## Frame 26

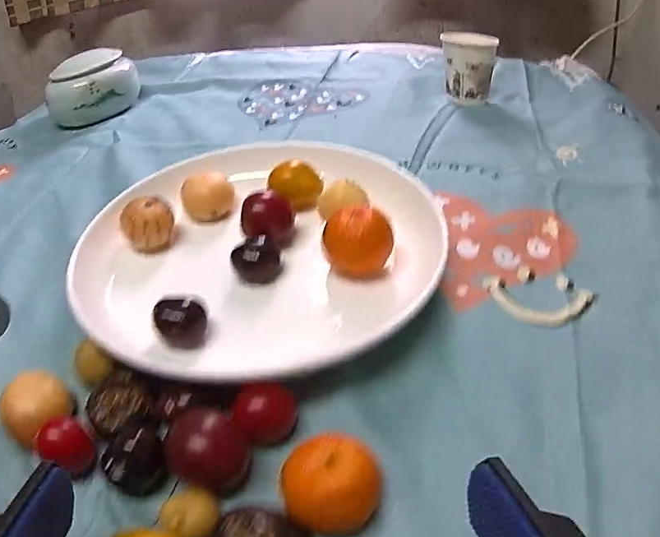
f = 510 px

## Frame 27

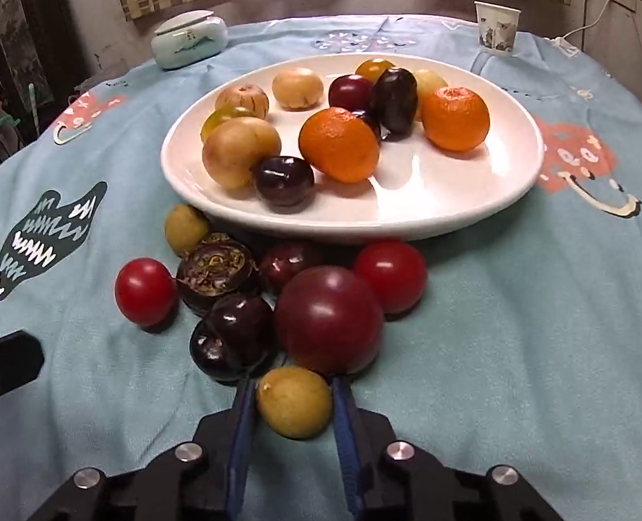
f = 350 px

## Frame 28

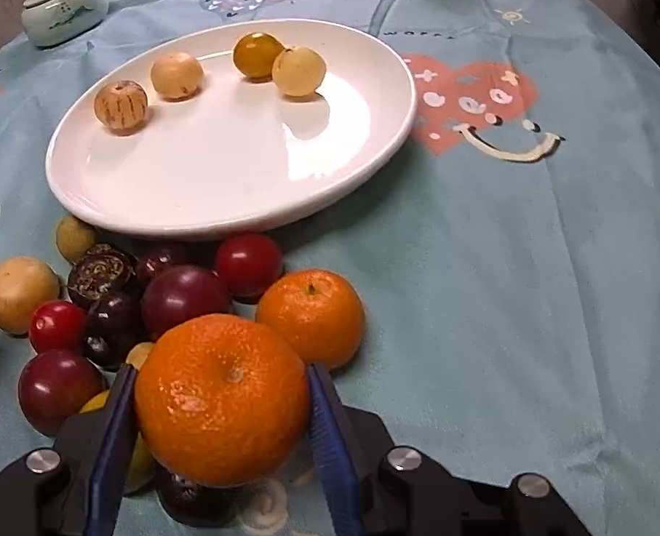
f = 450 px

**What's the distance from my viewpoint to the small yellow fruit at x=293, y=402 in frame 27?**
0.105 m

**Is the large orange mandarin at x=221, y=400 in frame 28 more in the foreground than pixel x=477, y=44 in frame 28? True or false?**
True

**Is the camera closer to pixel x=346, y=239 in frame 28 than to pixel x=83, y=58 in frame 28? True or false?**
True

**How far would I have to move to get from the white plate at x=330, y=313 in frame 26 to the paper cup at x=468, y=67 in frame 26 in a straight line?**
0.405 m

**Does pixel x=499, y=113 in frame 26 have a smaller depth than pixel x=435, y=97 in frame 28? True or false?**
False

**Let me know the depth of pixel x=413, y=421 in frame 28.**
0.172 m

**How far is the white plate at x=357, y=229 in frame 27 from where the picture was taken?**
0.135 m

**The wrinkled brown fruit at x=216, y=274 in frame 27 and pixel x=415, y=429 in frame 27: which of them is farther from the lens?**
The wrinkled brown fruit at x=216, y=274 in frame 27

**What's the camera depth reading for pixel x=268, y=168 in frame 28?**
0.267 m

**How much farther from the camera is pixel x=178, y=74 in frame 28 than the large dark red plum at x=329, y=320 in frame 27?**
0.202 m

